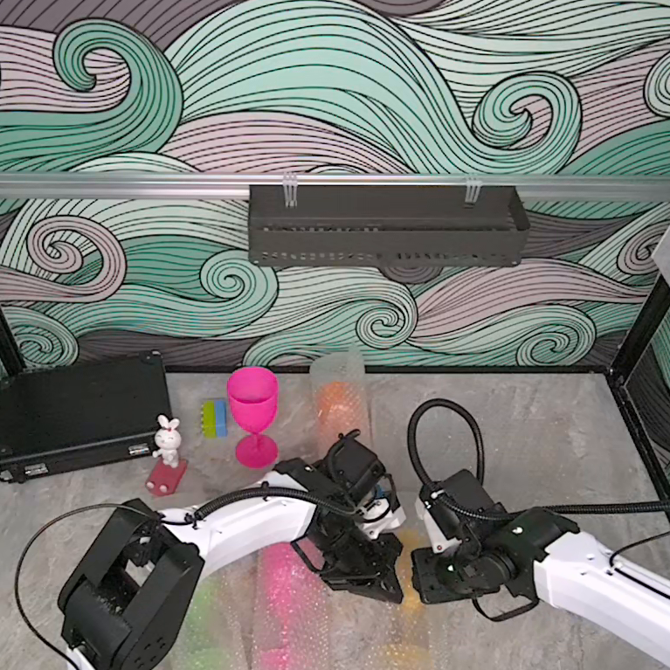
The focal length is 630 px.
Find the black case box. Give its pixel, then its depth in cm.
(113, 408), 116.0 cm
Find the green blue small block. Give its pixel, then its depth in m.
(212, 416), 1.164 m
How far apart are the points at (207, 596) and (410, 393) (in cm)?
56.6
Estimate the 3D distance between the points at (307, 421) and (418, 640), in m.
0.467
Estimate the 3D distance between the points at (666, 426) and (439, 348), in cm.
42.5
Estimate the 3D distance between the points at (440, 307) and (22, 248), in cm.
74.6
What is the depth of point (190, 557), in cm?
52.1
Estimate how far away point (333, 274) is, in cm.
110.2
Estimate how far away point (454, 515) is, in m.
0.684
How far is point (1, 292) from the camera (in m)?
1.150
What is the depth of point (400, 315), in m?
1.198
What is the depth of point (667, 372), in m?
1.139
